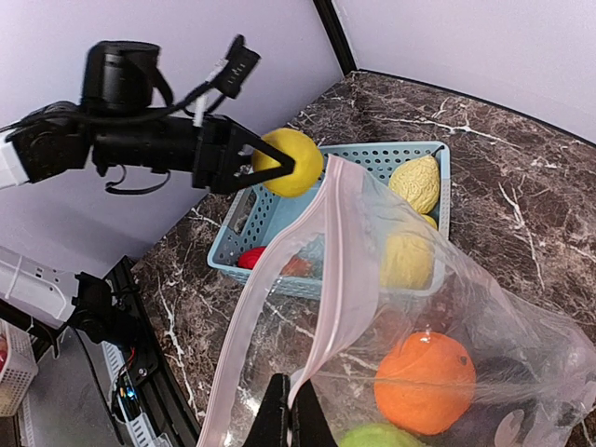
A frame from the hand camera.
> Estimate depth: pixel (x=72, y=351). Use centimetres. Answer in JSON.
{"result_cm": 54.7}
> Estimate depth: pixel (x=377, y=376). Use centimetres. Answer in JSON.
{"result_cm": 21.0}
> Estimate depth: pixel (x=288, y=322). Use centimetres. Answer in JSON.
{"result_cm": 38.1}
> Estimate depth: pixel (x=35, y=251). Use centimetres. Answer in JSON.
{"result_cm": 52.3}
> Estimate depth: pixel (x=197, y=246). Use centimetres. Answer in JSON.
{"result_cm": 57.2}
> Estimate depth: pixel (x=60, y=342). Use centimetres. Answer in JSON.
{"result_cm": 58.2}
